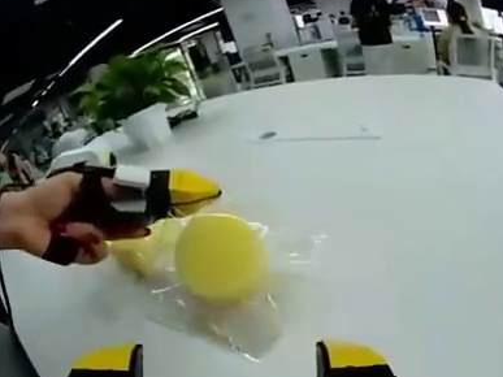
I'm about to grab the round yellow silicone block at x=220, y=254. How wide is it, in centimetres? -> About 8.0 centimetres across.
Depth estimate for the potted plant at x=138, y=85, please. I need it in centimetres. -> 71.7 centimetres or so.
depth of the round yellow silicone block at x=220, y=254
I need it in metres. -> Looks like 0.229 metres.
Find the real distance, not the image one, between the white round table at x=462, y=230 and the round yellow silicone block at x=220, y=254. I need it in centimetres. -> It's about 25.4 centimetres.
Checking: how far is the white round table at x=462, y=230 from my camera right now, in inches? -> Depth: 8.4 inches.
